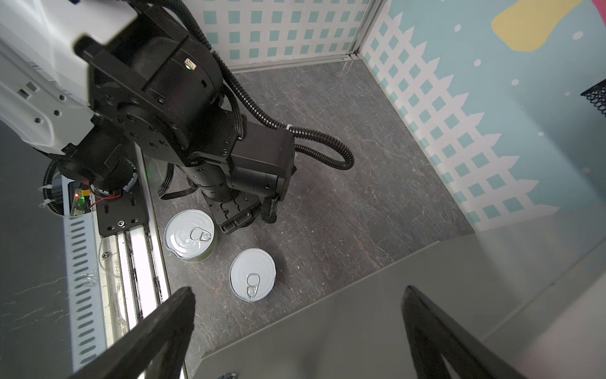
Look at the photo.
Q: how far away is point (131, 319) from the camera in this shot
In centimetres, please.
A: ~33.1 centimetres.
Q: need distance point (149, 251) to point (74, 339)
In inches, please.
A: ~5.3 inches.
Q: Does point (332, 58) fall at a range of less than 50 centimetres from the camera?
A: No.
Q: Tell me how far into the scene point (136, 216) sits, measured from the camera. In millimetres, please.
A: ~382 millimetres.
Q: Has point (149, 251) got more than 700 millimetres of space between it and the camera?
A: No.
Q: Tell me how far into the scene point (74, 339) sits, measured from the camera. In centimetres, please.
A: ~30.7 centimetres.
